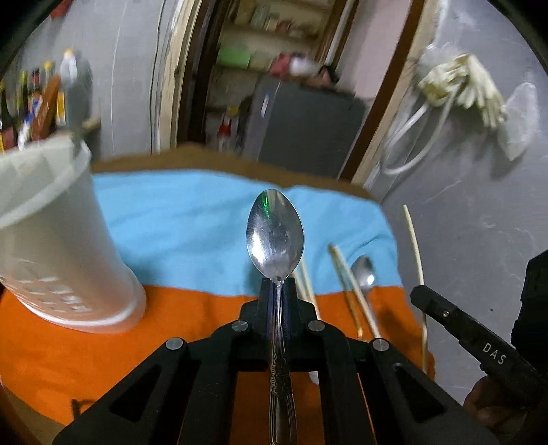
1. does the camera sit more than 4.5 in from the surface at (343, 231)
Yes.
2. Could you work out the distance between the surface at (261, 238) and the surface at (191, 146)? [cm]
27.6 cm.
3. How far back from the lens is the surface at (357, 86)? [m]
0.985 m.
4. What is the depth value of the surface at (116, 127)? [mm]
437 mm.
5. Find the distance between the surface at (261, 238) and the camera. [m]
0.129 m.
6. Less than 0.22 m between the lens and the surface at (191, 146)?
No.
